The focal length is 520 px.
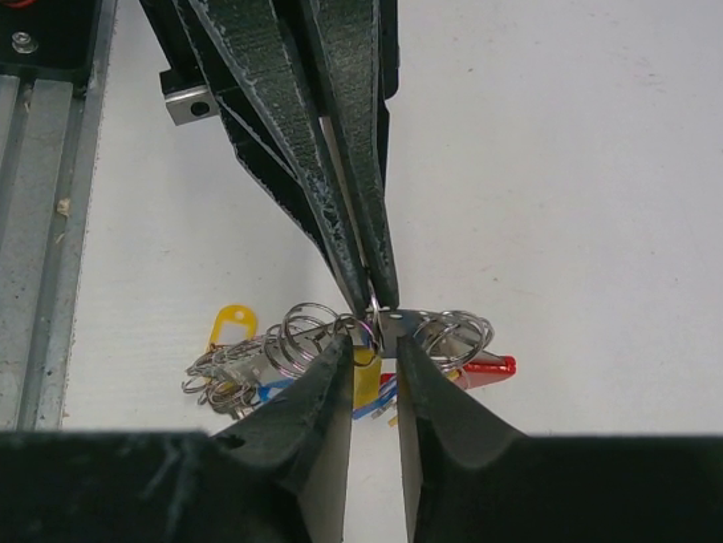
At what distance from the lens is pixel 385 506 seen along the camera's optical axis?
0.269m

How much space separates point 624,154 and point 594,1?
0.668 ft

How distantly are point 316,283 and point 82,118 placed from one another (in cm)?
18.0

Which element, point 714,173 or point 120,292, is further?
point 714,173

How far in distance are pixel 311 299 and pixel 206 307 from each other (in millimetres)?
60

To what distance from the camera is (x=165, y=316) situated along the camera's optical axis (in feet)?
0.938

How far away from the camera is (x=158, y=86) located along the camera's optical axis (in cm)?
35.2

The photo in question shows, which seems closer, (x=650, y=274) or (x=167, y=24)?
(x=167, y=24)

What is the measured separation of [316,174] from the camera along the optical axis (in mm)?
129

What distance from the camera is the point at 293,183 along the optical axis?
162mm

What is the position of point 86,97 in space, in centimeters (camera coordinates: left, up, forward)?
(17.6, 11.1, 33.8)

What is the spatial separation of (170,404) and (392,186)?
0.655 feet

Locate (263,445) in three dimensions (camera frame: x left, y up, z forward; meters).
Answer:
(0.014, -0.024, 0.072)

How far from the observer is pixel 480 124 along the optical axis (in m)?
0.411

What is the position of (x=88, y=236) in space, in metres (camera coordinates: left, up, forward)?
(0.154, 0.019, 0.295)

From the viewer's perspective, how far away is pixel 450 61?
1.427ft

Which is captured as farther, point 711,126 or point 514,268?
point 711,126

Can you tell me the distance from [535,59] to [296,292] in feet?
1.062

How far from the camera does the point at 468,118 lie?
411mm

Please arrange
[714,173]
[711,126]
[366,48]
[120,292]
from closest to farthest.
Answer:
1. [366,48]
2. [120,292]
3. [714,173]
4. [711,126]

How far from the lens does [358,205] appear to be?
13.2 centimetres

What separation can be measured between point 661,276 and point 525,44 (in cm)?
24.2

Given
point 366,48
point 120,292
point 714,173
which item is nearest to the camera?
point 366,48
